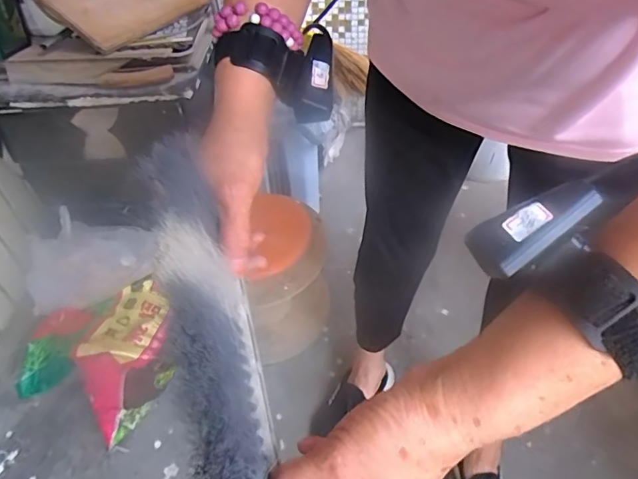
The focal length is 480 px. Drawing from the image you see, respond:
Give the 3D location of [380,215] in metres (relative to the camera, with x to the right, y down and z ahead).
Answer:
(0.088, -0.039, 0.700)

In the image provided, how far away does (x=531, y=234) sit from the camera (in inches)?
10.29

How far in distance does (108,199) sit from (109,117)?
0.843 feet

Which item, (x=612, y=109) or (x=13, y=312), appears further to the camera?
(x=13, y=312)

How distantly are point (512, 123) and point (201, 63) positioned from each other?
0.75m

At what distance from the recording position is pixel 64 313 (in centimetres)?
110.4

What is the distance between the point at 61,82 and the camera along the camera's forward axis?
98.1 cm

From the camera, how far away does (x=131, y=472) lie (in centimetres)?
104.4

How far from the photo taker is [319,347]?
1.25 metres

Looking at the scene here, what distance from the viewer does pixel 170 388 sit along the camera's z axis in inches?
43.55

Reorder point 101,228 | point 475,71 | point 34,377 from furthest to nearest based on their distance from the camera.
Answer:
1. point 101,228
2. point 34,377
3. point 475,71

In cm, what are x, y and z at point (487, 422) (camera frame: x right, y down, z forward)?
(8.3, 8.8, 25.1)

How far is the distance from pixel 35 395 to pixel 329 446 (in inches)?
42.27

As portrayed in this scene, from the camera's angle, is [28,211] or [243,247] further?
[28,211]

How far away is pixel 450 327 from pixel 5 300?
112.9cm

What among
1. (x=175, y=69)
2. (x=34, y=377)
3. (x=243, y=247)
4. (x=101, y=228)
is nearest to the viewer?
(x=243, y=247)

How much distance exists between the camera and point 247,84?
343 millimetres

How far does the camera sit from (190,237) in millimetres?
272

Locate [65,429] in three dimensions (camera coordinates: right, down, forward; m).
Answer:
(-0.556, 0.405, 1.102)

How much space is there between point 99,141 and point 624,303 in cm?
103.3

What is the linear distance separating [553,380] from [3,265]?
1343 mm

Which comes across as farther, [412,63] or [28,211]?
[28,211]

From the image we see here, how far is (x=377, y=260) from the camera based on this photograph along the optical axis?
33.36 inches
